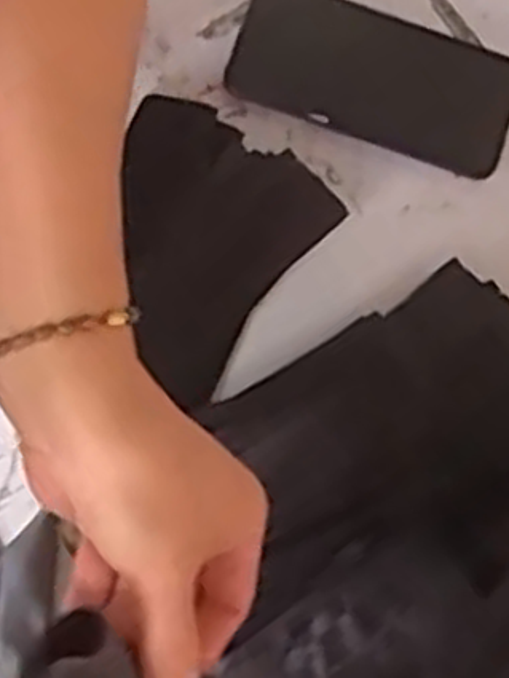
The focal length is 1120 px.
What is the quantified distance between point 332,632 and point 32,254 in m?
0.26

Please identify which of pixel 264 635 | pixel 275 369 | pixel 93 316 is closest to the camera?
pixel 93 316

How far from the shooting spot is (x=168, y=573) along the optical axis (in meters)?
0.41

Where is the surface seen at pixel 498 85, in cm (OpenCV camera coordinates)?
(14.5, -15.1, 66.8)

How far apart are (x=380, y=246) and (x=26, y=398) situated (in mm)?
311

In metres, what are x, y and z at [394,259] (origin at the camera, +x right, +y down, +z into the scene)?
(0.081, -0.047, 0.658)

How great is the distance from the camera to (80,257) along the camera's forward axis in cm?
38.6

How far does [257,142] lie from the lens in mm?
648

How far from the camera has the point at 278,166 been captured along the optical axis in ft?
2.11

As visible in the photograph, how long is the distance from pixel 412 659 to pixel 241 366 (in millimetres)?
176

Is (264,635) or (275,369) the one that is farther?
(275,369)

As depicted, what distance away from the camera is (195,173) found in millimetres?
645

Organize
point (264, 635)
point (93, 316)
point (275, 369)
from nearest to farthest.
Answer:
point (93, 316), point (264, 635), point (275, 369)

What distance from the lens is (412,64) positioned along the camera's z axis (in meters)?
0.66

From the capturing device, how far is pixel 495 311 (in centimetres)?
64.6

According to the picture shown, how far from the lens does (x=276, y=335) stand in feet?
2.08

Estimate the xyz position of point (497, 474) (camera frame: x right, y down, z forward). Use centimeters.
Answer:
(12.0, 6.6, 59.2)

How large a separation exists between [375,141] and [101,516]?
332 mm

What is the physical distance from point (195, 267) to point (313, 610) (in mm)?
199

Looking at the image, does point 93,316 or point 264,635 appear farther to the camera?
point 264,635

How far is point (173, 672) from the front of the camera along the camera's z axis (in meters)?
0.42

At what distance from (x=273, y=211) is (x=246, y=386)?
0.10m
